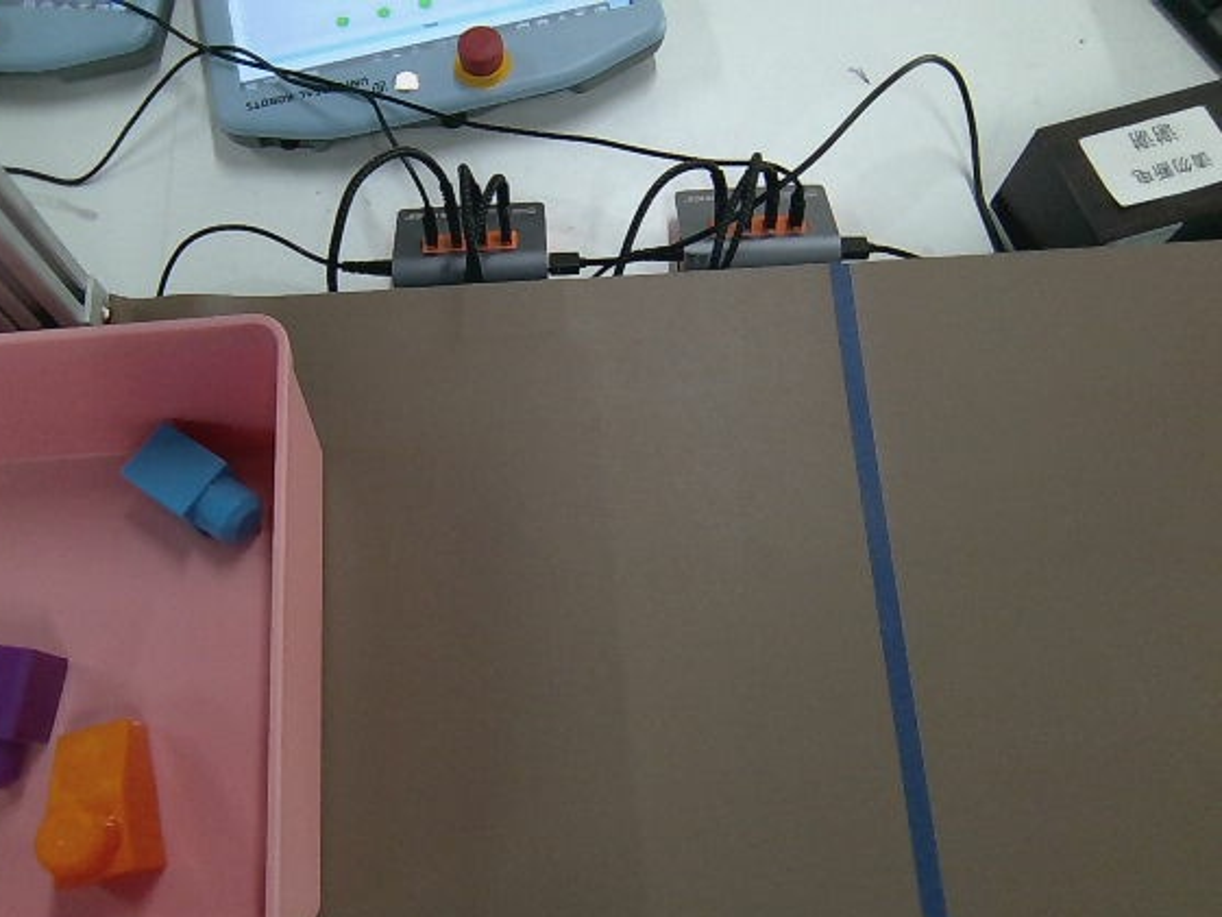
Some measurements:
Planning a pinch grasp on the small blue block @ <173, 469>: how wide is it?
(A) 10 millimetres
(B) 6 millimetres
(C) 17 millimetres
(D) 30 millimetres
D
